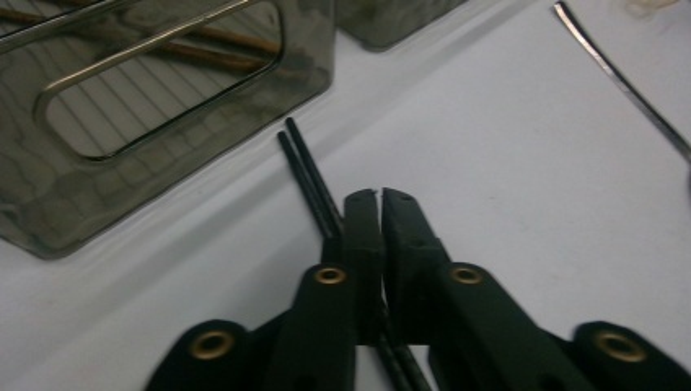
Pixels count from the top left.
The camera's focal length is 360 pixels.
From the look of it, the spot at 414,103 is 7 inches from the camera.
From the look of it, the spot at 551,100 is 8 inches from the camera.
From the look of it, the spot at 255,325 is 5 inches from the camera.
From the look of it, the spot at 31,144 is 4 inches from the camera.
From the look of it, the spot at 577,150 is 7 inches from the camera.
From the look of it, the spot at 439,256 is 3 inches from the camera.
Seen from the camera, the spot at 105,202 lies at a depth of 5 inches.
